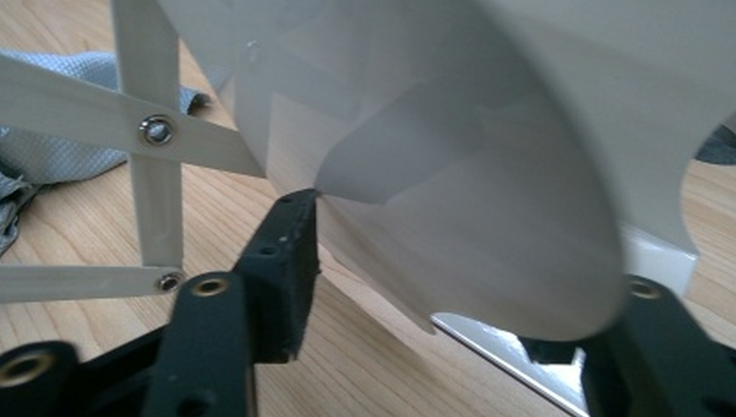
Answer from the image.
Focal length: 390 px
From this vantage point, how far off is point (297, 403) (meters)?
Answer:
0.151 meters
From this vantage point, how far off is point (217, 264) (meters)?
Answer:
0.188 meters
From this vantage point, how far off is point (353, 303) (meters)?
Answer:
0.169 meters
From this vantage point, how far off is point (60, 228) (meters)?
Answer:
0.211 meters
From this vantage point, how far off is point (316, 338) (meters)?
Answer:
0.163 meters
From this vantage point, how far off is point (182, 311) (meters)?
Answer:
0.064 meters
